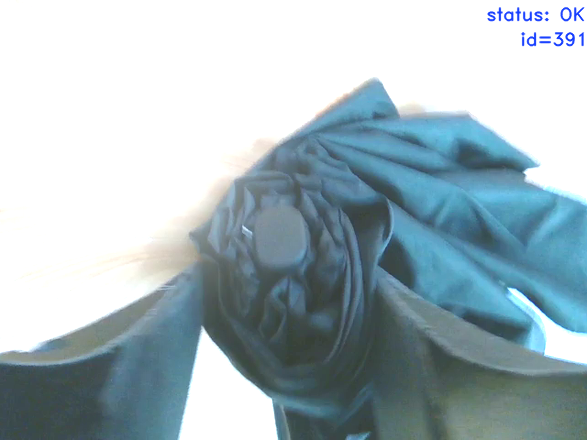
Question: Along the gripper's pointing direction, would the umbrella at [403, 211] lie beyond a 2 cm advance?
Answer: Yes.

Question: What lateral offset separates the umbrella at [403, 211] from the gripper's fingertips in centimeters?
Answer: 5.4 to the right

